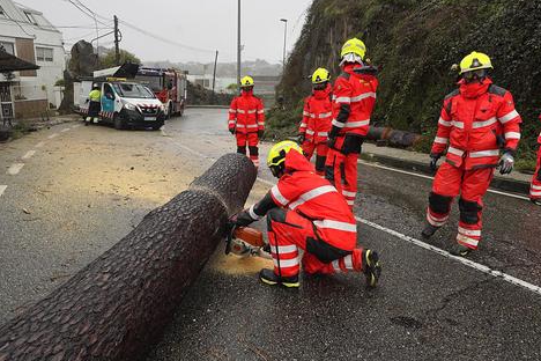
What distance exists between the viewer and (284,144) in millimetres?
3210

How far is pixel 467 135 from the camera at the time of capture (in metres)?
3.59

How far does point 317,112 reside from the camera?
17.6 ft

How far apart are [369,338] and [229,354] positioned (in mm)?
916

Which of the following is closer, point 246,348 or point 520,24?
point 246,348

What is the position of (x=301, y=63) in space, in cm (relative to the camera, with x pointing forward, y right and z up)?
(1715, 138, 567)

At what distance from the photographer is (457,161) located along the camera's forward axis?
3.66m

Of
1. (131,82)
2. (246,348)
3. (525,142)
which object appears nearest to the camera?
(246,348)

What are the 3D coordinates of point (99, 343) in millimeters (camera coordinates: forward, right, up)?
(1674, -822, -773)

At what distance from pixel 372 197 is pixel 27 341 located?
486 centimetres

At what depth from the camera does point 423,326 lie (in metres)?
2.58

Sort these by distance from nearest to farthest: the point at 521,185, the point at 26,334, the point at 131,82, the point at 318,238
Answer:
the point at 26,334, the point at 318,238, the point at 521,185, the point at 131,82

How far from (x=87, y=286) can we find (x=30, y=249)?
208 centimetres

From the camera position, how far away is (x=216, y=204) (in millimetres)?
3292

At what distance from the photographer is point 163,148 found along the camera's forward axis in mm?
9525

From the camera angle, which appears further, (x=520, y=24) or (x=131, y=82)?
(x=131, y=82)

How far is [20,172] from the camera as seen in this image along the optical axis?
633cm

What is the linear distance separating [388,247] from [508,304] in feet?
3.70

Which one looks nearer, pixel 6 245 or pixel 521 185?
pixel 6 245

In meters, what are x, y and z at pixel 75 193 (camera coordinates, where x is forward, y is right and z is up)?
(5.24, -3.00, -0.20)

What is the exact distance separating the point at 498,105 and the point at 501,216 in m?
1.86

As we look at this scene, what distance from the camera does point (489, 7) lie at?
30.9ft

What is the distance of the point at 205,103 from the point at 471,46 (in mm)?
30358
